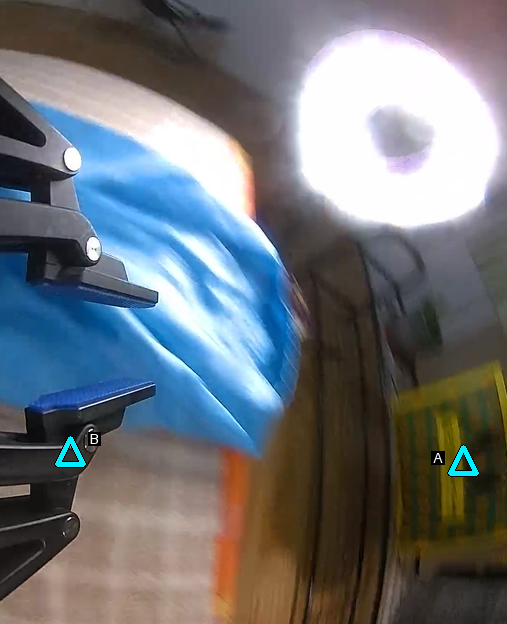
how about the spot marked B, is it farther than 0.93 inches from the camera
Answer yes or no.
Yes.
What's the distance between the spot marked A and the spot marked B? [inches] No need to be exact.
25 inches.
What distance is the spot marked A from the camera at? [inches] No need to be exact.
17 inches.
